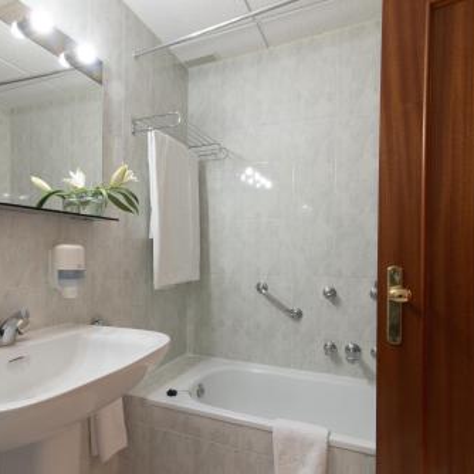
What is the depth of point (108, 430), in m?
1.40
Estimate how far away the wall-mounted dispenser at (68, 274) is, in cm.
120.6
